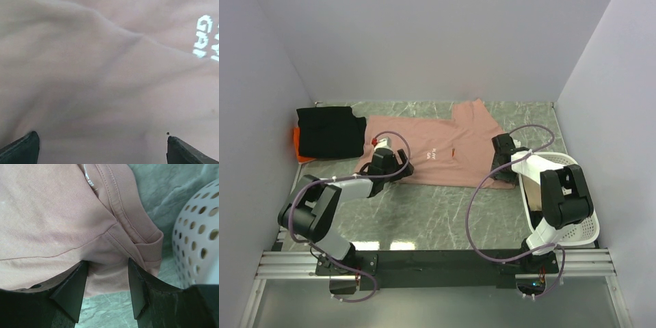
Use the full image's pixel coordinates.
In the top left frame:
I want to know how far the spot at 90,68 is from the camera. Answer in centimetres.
16.7 cm

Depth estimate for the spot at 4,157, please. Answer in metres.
0.103 m

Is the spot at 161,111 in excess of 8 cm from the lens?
yes

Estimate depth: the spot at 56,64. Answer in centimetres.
15.7 cm

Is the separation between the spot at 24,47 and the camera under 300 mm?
yes

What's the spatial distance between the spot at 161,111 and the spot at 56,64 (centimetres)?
8.8 cm

